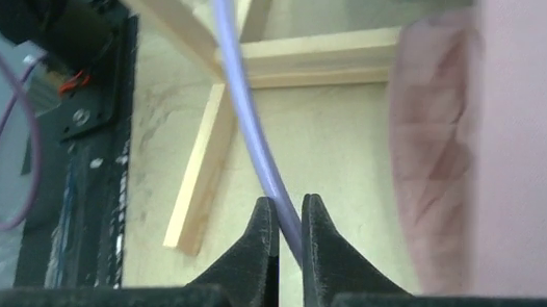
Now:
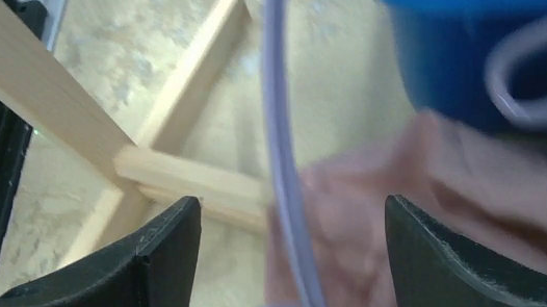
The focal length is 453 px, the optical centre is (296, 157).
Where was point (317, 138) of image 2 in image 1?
[319, 1]
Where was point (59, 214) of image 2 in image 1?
[164, 92]
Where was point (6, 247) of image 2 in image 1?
[135, 118]
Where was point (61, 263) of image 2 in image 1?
[169, 116]
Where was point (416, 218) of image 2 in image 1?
on the gripper
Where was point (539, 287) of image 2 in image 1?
on the gripper
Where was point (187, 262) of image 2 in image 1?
on the gripper
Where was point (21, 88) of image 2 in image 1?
out of view
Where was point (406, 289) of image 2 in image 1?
on the gripper
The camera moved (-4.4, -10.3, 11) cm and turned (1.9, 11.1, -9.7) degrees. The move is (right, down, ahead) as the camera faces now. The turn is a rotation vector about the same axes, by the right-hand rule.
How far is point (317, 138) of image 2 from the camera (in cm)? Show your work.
Same point in image 1: (319, 1)
Lens distortion: small
Without the rotation = (319, 1) rotated by (-1.9, -11.1, 9.7) degrees = (256, 16)
Disparity in y = 16 - 138 = -122 px
Pixels from centre = 16 - 157 = -141 px
Depth = (focal length * move down - pixels from centre * move ahead) / disparity = (453 * (-10.3) - (-141) * 11) / (-122) = (-4665.9 - (-1551)) / (-122) = -3114.9 / (-122) = 25.5 cm
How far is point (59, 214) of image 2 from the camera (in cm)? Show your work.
Same point in image 1: (164, 92)
Lens distortion: small
Without the rotation = (164, 92) rotated by (-1.9, -11.1, 9.7) degrees = (76, 72)
Disparity in y = 72 - 214 = -142 px
Pixels from centre = 72 - 157 = -85 px
Depth = (focal length * move down - pixels from centre * move ahead) / disparity = (453 * (-10.3) - (-85) * 11) / (-142) = (-4665.9 - (-935)) / (-142) = -3730.9 / (-142) = 26.3 cm
